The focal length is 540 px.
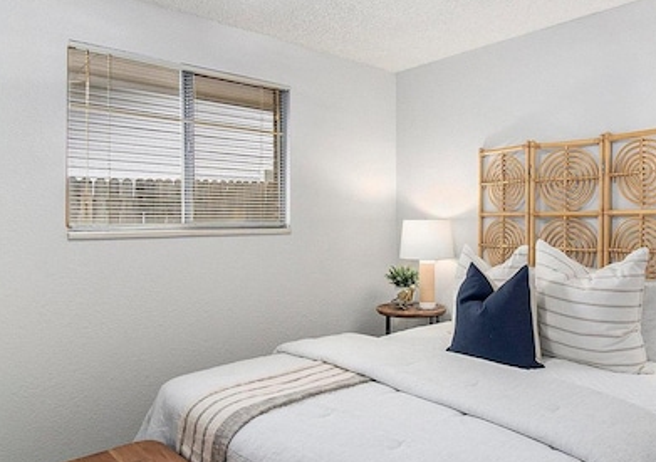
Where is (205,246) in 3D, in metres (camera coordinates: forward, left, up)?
(3.17, 0.68, -0.09)

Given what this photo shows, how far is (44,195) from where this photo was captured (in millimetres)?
2684

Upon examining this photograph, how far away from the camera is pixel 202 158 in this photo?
10.7ft

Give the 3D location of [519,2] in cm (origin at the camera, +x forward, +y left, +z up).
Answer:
(276, -99, 117)

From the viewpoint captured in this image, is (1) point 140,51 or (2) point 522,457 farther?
(1) point 140,51

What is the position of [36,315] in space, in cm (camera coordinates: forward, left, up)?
(265, 134, -40)

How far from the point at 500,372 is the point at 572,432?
63 centimetres

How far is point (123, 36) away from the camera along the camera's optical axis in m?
2.92

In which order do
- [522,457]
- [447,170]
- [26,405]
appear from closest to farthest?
[522,457] < [26,405] < [447,170]

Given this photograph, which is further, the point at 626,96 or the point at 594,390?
the point at 626,96

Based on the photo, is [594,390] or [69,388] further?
[69,388]

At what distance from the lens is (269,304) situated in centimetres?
339

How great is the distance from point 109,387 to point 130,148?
1.23 metres

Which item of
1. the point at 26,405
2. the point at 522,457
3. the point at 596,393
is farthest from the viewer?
the point at 26,405

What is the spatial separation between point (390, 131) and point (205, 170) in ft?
4.83

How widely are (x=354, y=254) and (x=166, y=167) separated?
4.56 ft

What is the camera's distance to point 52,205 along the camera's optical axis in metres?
2.70

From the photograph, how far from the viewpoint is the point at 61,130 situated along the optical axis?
108 inches

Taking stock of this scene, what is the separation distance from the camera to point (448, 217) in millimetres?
3692

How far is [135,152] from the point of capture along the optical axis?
9.89 ft

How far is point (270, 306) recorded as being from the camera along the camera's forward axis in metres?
3.40

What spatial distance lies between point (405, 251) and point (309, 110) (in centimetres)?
112

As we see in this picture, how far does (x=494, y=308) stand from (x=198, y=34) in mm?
2195
